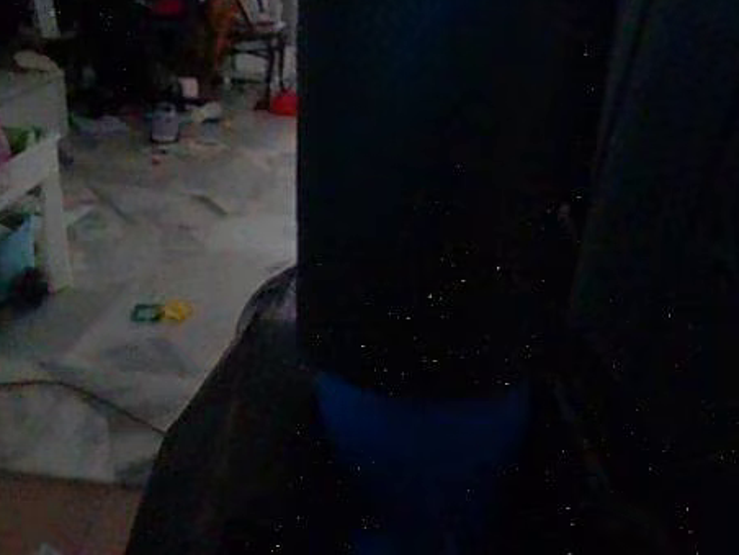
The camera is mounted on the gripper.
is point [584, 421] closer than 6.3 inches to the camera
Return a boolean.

True

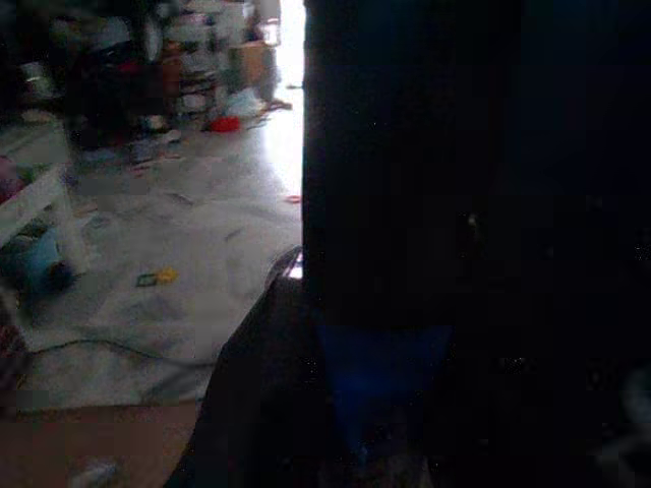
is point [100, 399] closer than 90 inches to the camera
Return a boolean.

True

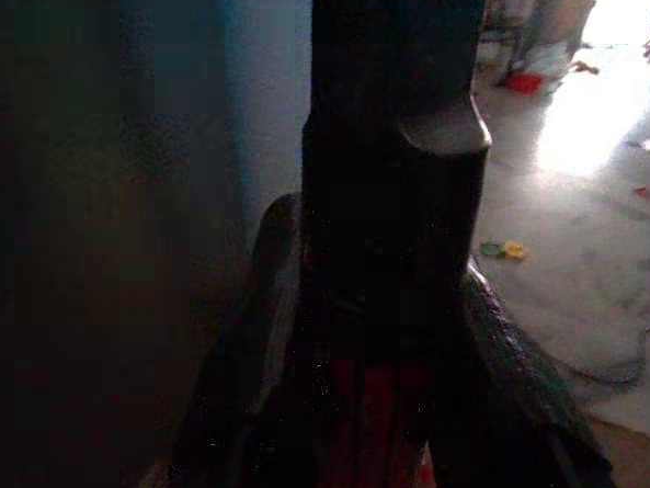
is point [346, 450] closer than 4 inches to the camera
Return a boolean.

True

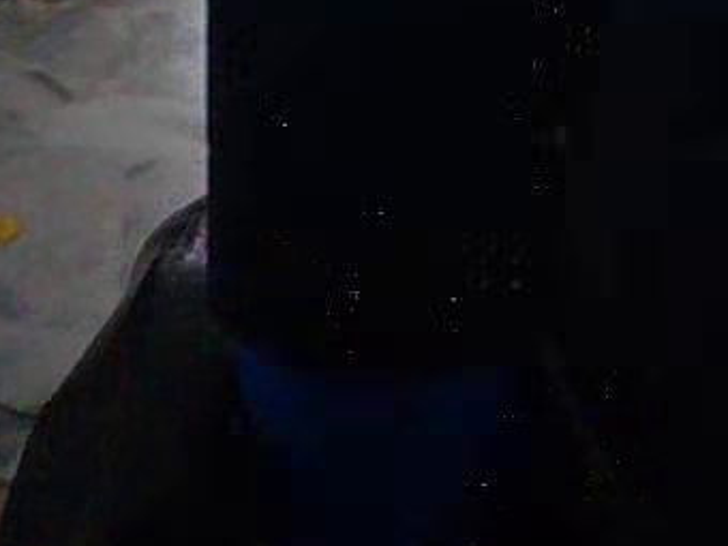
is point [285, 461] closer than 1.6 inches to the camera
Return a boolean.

False

